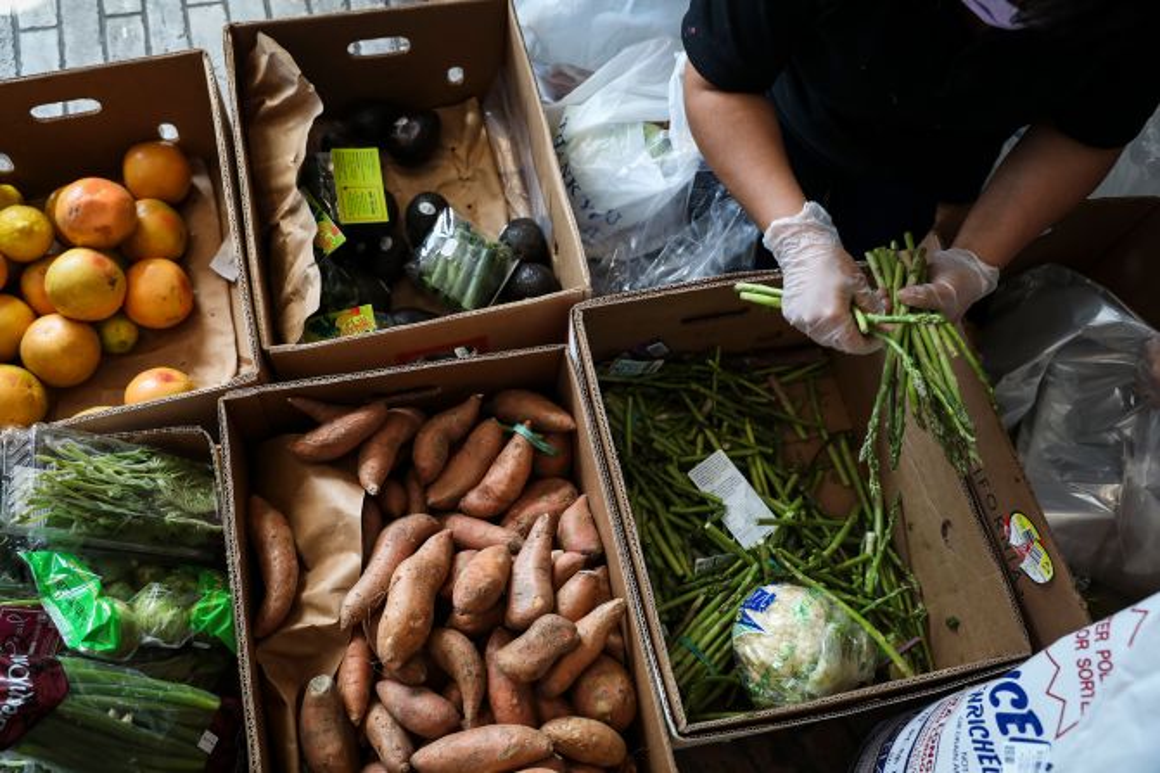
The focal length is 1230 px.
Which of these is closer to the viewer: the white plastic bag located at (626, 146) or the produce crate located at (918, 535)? produce crate
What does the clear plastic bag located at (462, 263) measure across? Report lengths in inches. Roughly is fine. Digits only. 5
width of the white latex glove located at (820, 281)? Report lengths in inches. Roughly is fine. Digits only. 4
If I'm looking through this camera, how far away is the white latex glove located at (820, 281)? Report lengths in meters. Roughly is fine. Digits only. 1.34
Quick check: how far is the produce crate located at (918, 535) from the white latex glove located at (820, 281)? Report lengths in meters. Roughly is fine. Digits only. 0.37
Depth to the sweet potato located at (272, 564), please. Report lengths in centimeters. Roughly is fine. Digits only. 137
